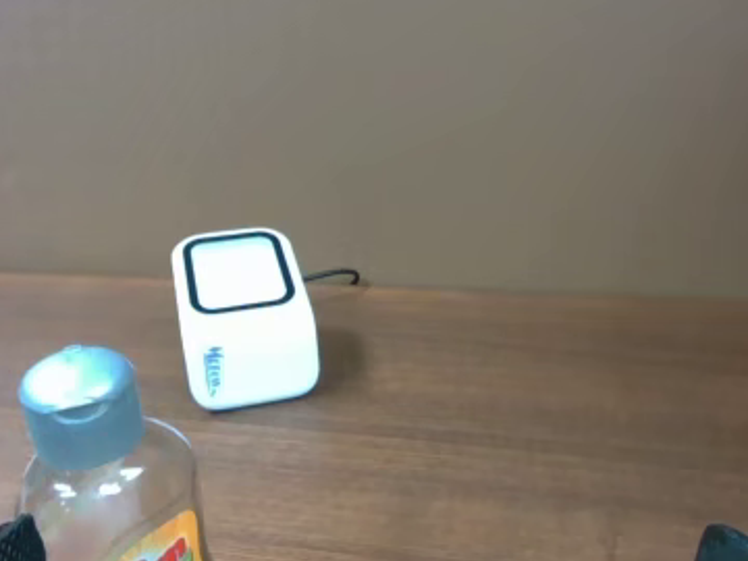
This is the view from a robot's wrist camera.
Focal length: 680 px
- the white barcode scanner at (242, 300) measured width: 0.09 m
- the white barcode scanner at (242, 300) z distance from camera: 0.46 m
